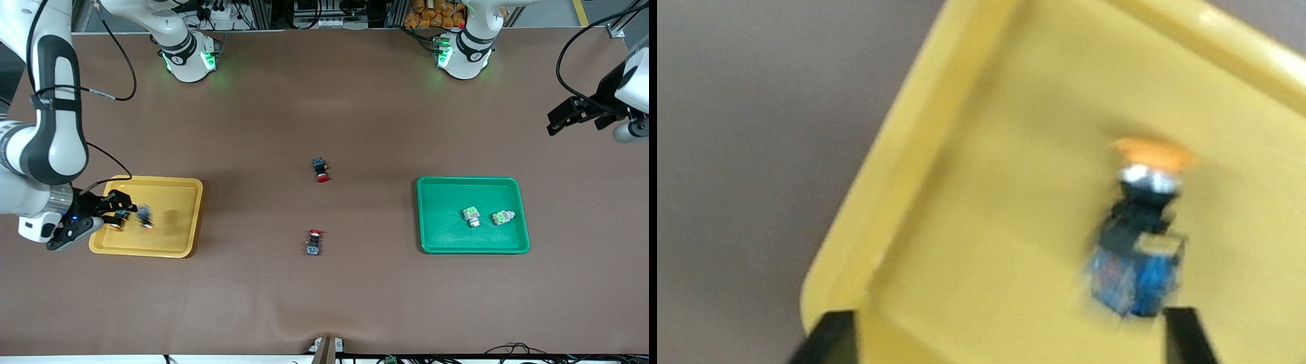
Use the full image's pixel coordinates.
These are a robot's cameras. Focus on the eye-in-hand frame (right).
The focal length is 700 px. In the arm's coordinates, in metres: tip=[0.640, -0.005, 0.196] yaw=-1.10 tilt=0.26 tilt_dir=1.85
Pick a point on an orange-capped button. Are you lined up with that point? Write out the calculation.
Orange-capped button: at (1137, 232)
Going straight down, the gripper lands at: (1128, 177)
Offset right in the image ≈ 0.006 m
Offset up in the image ≈ -0.023 m
Image right, in the arm's axes = (cos(yaw), sin(yaw)) = (cos(-1.10), sin(-1.10)) = (0.454, -0.891)
Image up, in the arm's axes = (-sin(yaw), cos(yaw)) = (0.891, 0.454)
Move = offset right × image right + offset up × image up = 0.006 × (0.454, -0.891) + (-0.023) × (0.891, 0.454) = (-0.018, -0.016) m
Goal = tip + move = (0.640, -0.005) + (-0.018, -0.016) = (0.622, -0.021) m
Length of the move = √((-0.018)² + (-0.016)²) = 0.024 m
Lined up (within 0.02 m)? 0.024 ≥ 0.02, so no
